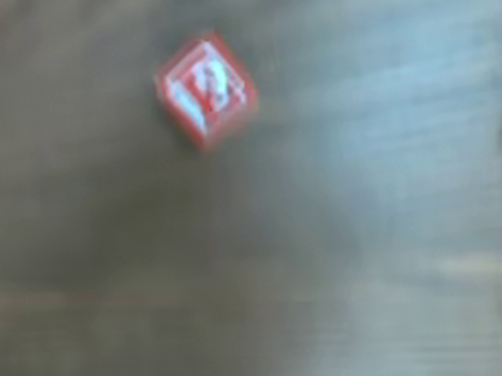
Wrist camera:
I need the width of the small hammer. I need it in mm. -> I can't answer that: there isn't a small hammer in the photo.
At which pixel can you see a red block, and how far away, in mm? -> (x=201, y=86), 270 millimetres
